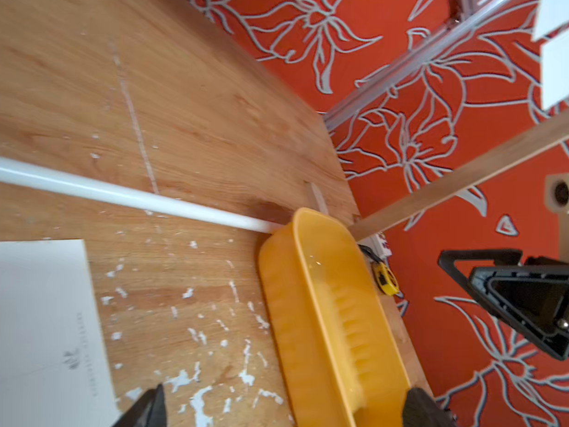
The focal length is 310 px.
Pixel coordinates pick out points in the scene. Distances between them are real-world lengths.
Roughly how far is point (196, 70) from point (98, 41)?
13.8 centimetres

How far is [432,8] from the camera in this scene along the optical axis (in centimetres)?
70.2

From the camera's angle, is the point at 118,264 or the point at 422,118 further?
the point at 422,118

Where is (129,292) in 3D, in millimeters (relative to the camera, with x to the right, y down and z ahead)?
(-107, 51, 213)

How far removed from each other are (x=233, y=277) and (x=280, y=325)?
6.4 cm

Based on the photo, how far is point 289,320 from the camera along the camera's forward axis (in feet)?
0.956

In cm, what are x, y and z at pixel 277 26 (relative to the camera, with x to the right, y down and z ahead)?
(-1.3, -33.7, 61.8)

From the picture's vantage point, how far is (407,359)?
563mm

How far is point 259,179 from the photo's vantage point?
42.8cm

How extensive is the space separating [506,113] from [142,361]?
31.36 inches

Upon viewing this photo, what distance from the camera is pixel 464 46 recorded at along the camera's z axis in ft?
2.435

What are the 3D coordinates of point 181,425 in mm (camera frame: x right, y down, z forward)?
(-68, 131, 199)

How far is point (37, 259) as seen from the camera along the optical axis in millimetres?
178

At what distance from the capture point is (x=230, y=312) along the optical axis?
0.278m

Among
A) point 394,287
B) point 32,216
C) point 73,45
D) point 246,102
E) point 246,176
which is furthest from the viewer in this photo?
point 394,287

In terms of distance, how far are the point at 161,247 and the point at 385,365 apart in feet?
0.953

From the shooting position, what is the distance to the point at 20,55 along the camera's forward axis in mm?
230

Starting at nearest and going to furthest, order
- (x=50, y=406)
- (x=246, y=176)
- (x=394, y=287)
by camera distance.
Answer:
(x=50, y=406) → (x=246, y=176) → (x=394, y=287)

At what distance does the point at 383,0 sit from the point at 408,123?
0.868 ft

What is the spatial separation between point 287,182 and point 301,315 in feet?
0.834

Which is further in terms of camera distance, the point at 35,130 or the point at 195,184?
the point at 195,184

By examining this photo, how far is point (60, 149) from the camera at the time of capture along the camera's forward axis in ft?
0.730
